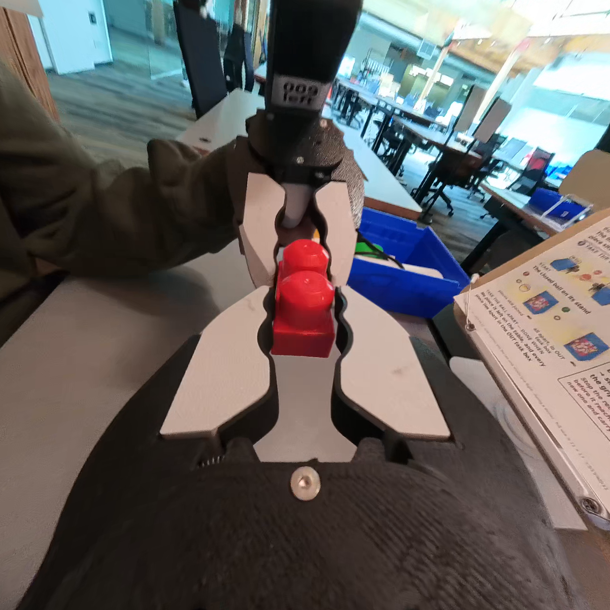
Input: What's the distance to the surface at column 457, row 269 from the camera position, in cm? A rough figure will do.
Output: About 48 centimetres.
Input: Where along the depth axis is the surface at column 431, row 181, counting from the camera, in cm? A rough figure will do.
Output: About 307 centimetres.
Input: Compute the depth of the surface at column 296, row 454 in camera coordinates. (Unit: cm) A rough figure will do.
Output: About 27 centimetres.
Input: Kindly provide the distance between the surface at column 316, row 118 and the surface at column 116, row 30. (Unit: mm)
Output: About 5991 millimetres.
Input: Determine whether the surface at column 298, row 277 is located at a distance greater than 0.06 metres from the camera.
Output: Yes.
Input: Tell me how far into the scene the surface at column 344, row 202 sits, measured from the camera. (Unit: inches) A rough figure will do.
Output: About 7 inches.
